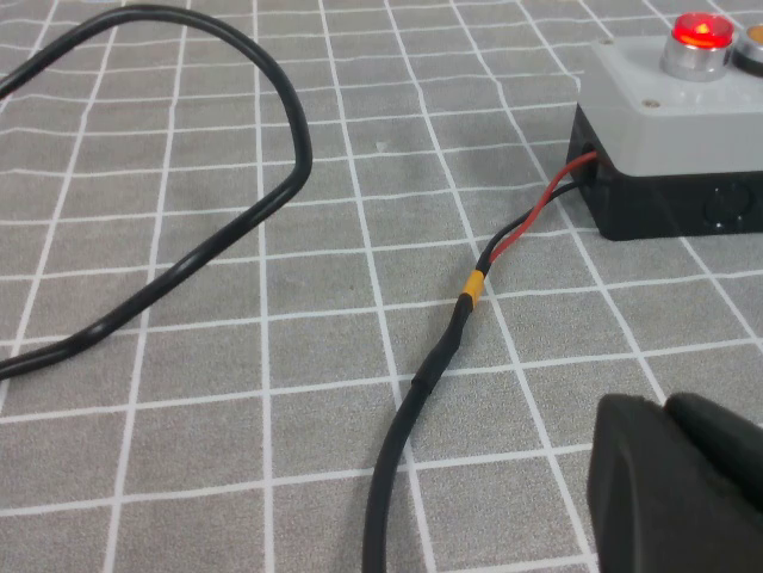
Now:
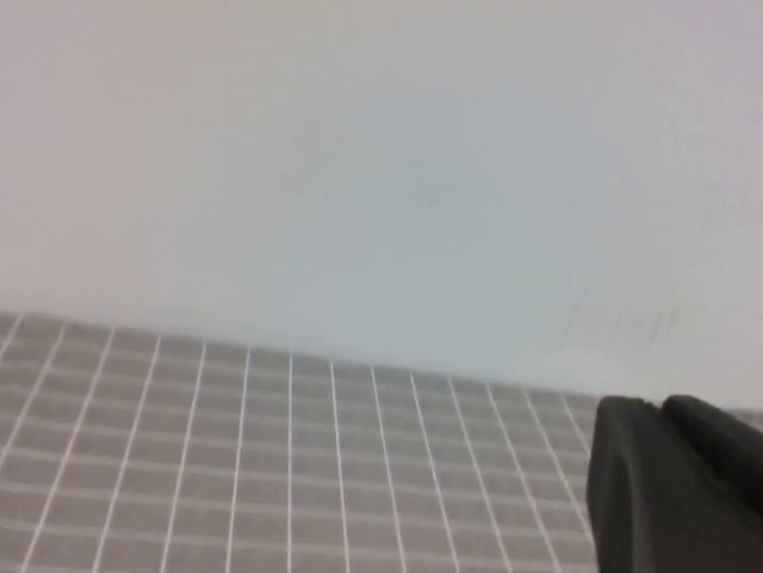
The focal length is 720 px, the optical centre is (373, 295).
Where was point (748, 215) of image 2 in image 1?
out of view
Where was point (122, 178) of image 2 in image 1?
out of view
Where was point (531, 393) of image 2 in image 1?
out of view
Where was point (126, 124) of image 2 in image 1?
out of view
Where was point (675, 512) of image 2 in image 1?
on the gripper
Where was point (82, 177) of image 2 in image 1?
out of view
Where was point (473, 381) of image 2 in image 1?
out of view
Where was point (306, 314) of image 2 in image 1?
out of view
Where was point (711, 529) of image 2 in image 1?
on the gripper
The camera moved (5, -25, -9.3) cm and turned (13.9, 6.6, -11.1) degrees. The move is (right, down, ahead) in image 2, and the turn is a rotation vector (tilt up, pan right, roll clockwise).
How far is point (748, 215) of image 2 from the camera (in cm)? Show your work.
In image 1: out of view, so can't triangulate
Estimated depth ~ 79.7 cm
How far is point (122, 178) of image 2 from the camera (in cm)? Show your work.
In image 1: out of view, so can't triangulate
Estimated depth ~ 71.6 cm
